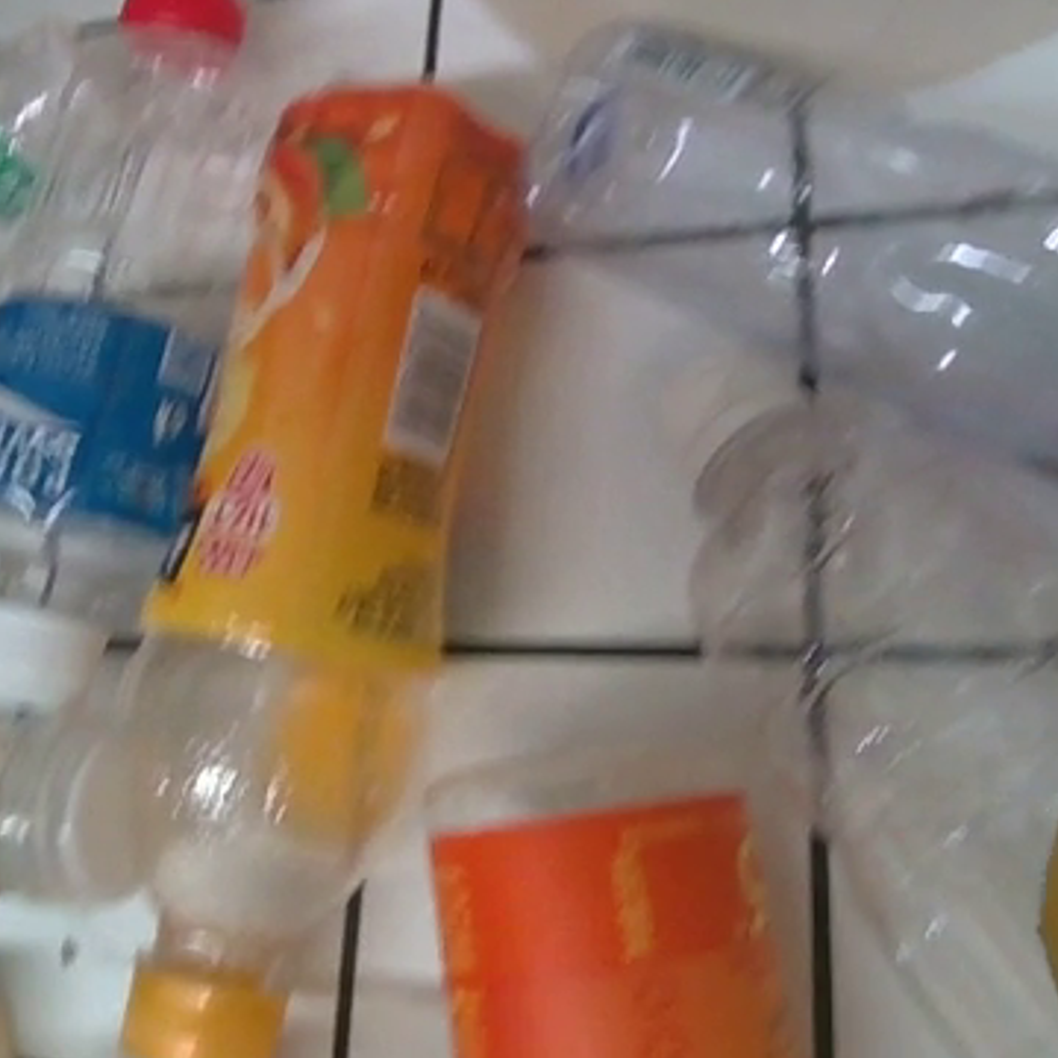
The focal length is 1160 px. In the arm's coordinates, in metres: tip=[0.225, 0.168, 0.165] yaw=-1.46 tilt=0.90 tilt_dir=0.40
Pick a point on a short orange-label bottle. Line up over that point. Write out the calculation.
Short orange-label bottle: at (615, 965)
Spot straight below the gripper: (733, 889)
Gap right in the picture ≈ -0.017 m
Gap up in the picture ≈ -0.010 m
Picture right, in the arm's axes = (cos(yaw), sin(yaw)) = (cos(-1.46), sin(-1.46)) = (0.111, -0.994)
Picture up, in the arm's axes = (-sin(yaw), cos(yaw)) = (0.994, 0.111)
Move = gap right × picture right + gap up × picture up = -0.017 × (0.111, -0.994) + (-0.010) × (0.994, 0.111) = (-0.012, 0.016) m
New position = tip + move = (0.225, 0.168) + (-0.012, 0.016) = (0.213, 0.184) m
Length of the move = √((-0.012)² + 0.016²) = 0.02000 m
Lined up before moving (within 0.02 m)? 0.02000 ≥ 0.02, so no
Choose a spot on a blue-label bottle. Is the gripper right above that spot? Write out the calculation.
Blue-label bottle: at (74, 436)
Spot straight below the gripper: (733, 889)
Gap right in the picture ≈ -0.130 m
Gap up in the picture ≈ 0.094 m
Picture right, in the arm's axes = (cos(yaw), sin(yaw)) = (cos(-1.46), sin(-1.46)) = (0.111, -0.994)
Picture up, in the arm's axes = (-sin(yaw), cos(yaw)) = (0.994, 0.111)
Move = gap right × picture right + gap up × picture up = -0.130 × (0.111, -0.994) + 0.094 × (0.994, 0.111) = (0.079, 0.140) m
New position = tip + move = (0.225, 0.168) + (0.079, 0.140) = (0.304, 0.308) m
Length of the move = √(0.079² + 0.140²) = 0.161 m
Lined up (within 0.02 m)? 0.161 ≥ 0.02, so no
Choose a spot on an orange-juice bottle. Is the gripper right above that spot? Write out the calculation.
Orange-juice bottle: at (339, 404)
Spot straight below the gripper: (733, 889)
Gap right in the picture ≈ -0.067 m
Gap up in the picture ≈ 0.092 m
Picture right, in the arm's axes = (cos(yaw), sin(yaw)) = (cos(-1.46), sin(-1.46)) = (0.111, -0.994)
Picture up, in the arm's axes = (-sin(yaw), cos(yaw)) = (0.994, 0.111)
Move = gap right × picture right + gap up × picture up = -0.067 × (0.111, -0.994) + 0.092 × (0.994, 0.111) = (0.084, 0.077) m
New position = tip + move = (0.225, 0.168) + (0.084, 0.077) = (0.309, 0.245) m
Length of the move = √(0.084² + 0.077²) = 0.114 m
Lined up (within 0.02 m)? 0.114 ≥ 0.02, so no
